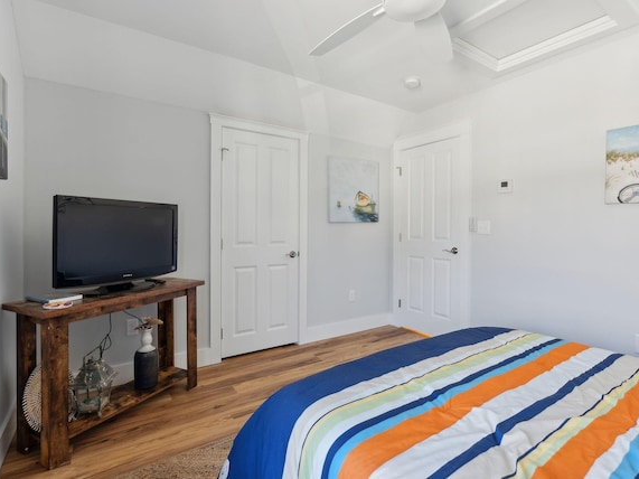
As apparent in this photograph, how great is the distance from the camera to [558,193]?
8.57 ft

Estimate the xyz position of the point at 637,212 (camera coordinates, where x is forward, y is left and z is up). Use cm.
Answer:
(223, -213, 18)

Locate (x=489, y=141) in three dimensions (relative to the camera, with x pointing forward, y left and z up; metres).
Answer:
(3.04, -1.56, 0.90)

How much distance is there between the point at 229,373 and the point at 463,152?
9.62 feet

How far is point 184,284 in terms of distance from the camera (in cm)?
227

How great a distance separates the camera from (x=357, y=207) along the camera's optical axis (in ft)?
12.2

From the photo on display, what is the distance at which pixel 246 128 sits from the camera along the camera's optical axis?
297cm

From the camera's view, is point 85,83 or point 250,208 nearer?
point 85,83

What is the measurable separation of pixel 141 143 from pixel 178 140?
0.90ft

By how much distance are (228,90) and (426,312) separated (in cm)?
294

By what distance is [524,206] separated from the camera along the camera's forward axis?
281 centimetres

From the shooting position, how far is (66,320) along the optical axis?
1.61m

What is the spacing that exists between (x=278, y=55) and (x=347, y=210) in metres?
1.71

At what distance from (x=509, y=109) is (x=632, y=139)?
92 centimetres

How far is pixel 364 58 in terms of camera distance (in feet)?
8.53

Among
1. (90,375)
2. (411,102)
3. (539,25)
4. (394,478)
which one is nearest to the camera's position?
(394,478)

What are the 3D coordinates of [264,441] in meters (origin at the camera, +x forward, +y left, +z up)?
(1.05, 0.18, -0.64)

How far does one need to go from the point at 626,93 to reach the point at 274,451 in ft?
10.0

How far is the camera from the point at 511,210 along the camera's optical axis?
9.50 ft

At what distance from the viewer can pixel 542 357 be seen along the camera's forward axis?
4.73ft

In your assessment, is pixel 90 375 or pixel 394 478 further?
pixel 90 375

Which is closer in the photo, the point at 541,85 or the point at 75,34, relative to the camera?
the point at 75,34

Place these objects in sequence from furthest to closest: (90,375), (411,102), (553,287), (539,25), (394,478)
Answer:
(411,102), (553,287), (539,25), (90,375), (394,478)
